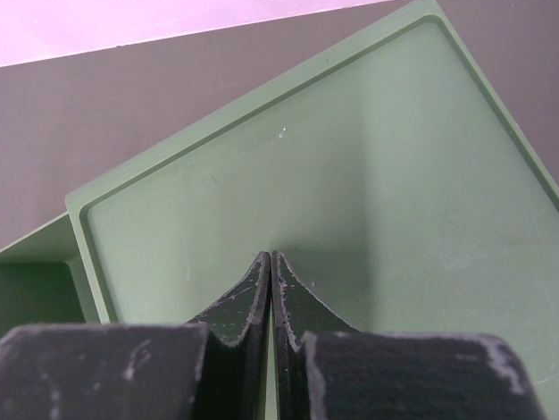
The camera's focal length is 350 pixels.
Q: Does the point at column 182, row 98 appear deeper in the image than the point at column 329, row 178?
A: yes
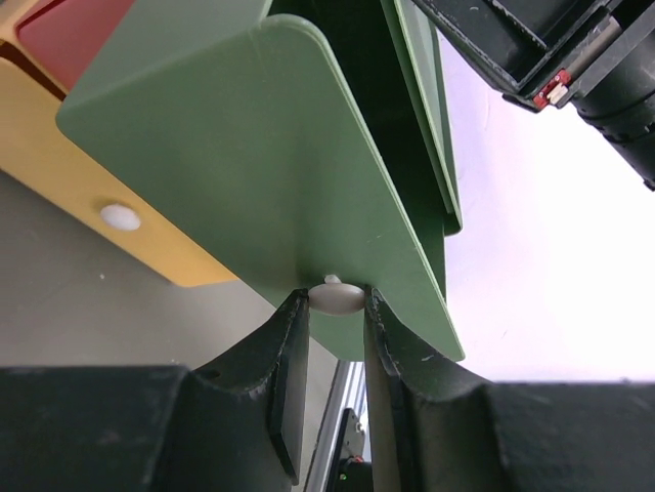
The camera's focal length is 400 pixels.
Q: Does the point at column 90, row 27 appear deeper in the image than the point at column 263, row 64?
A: yes
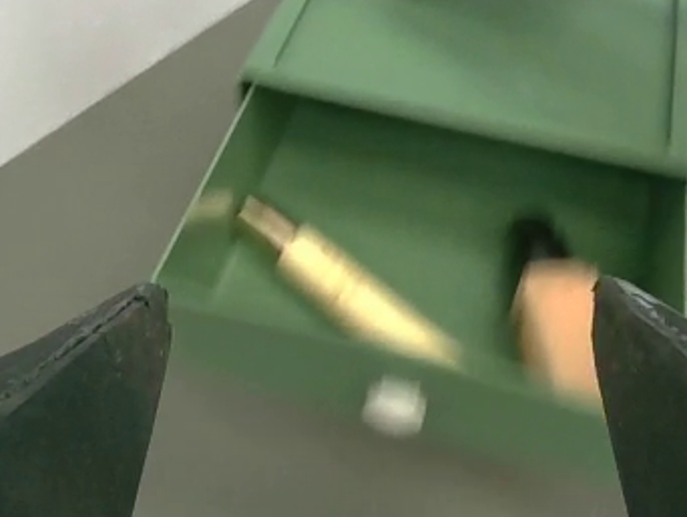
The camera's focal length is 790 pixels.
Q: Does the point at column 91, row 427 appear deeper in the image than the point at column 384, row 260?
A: no
